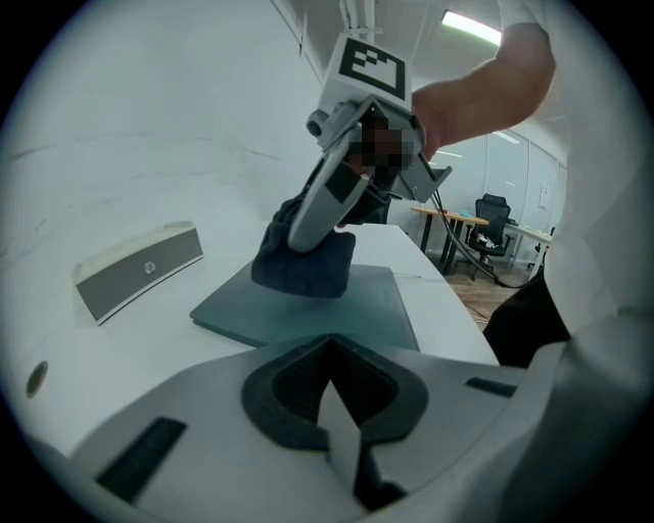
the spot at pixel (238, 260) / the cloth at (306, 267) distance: 204 millimeters
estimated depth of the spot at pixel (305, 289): 118 millimeters
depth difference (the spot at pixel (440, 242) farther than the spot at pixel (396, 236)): 1535 millimeters
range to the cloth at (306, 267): 116 millimeters
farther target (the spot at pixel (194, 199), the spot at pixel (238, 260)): the spot at pixel (194, 199)
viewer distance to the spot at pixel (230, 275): 215 millimeters
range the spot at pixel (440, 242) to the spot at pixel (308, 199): 2457 millimeters
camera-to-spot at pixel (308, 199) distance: 102 millimeters
